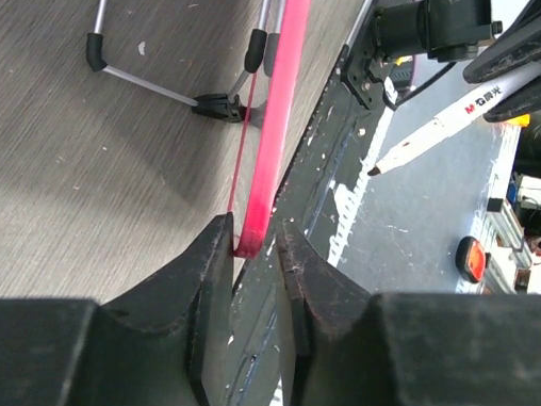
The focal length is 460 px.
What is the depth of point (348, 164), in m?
0.55
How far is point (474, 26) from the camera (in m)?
0.47
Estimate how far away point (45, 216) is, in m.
0.30
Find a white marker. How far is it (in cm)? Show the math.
Location: (456, 117)
Edge pixels: (370, 176), (533, 63)
Apparent size = √((533 - 370)² + (176 - 63)²) = 198 px
True size ≈ 7.3 cm
Distance from the camera = focal length · true size / apparent size = 460 · 7.3 / 198 = 17.0 cm
